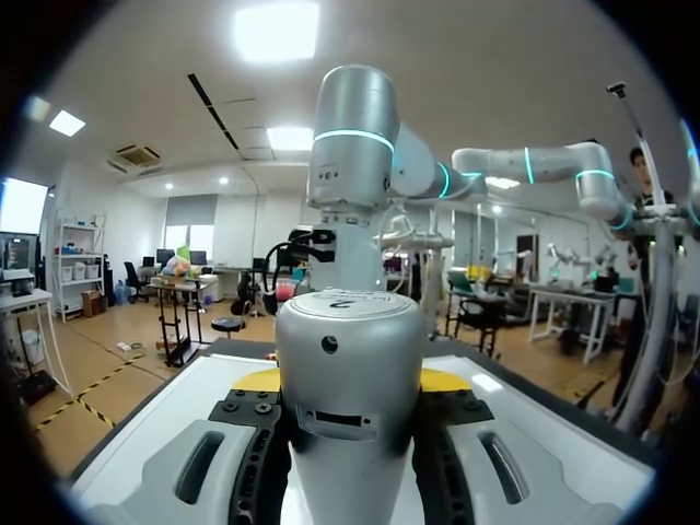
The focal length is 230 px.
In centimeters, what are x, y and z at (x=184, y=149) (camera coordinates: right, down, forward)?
(-260.3, -184.5, 244.1)

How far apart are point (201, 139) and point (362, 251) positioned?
3.498 metres

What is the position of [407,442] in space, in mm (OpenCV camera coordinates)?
(21, 70, 73)

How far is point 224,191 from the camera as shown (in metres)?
4.126

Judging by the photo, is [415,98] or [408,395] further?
[415,98]

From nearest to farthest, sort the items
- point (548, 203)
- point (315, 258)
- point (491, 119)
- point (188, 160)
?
point (315, 258)
point (491, 119)
point (188, 160)
point (548, 203)

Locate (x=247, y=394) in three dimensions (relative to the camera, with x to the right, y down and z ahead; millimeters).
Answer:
(-42, 48, 74)

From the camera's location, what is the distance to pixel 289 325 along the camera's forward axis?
70mm

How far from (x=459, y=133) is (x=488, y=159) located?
8.095 ft

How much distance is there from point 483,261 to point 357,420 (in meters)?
5.049

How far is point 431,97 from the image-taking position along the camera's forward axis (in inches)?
68.41

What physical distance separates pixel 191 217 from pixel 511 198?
684.3 centimetres

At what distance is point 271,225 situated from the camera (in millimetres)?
4293

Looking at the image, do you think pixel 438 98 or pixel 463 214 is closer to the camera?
pixel 438 98

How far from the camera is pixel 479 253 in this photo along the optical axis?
4.311 meters

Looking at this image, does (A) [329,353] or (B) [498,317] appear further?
(B) [498,317]

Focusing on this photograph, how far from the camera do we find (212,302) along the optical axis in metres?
4.117

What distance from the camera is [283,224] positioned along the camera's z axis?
14.194 ft

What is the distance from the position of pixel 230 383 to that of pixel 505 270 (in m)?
5.248

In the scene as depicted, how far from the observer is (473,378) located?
14.73 inches

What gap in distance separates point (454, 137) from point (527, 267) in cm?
345.0

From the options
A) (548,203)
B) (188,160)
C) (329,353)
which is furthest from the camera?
(548,203)

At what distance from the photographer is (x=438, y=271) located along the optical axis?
2108 mm
